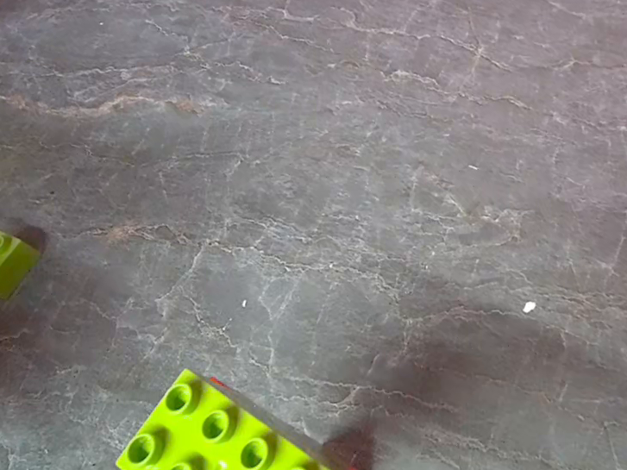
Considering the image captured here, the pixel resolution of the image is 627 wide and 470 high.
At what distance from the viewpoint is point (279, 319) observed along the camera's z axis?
371mm

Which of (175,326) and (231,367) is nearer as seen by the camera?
(231,367)

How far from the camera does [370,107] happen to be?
42.3cm

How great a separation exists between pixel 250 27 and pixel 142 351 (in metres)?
0.249

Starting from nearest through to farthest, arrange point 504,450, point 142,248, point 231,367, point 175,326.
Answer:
point 504,450, point 231,367, point 175,326, point 142,248

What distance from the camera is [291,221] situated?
15.76 inches

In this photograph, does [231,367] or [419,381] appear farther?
[231,367]

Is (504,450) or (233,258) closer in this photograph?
(504,450)

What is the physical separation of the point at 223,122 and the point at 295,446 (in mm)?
308

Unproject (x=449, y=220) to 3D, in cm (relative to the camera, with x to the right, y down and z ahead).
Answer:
(8.5, -0.9, 36.0)

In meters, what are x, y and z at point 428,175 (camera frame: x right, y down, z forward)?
(0.075, -0.037, 0.380)

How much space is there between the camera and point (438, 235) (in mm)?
357

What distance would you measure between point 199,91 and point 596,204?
30.7 cm

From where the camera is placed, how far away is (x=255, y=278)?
15.32 inches

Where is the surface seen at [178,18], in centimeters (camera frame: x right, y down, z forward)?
(-10.3, -16.9, 53.1)

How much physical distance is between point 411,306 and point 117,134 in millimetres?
263

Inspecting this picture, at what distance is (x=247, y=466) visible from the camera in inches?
7.58

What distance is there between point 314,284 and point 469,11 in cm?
23.2

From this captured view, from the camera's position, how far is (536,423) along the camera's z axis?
0.947 ft

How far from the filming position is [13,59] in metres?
0.565

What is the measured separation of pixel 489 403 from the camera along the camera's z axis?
0.993ft

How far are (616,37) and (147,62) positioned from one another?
36.6 centimetres

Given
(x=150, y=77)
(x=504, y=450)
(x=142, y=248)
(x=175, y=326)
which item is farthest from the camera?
(x=150, y=77)
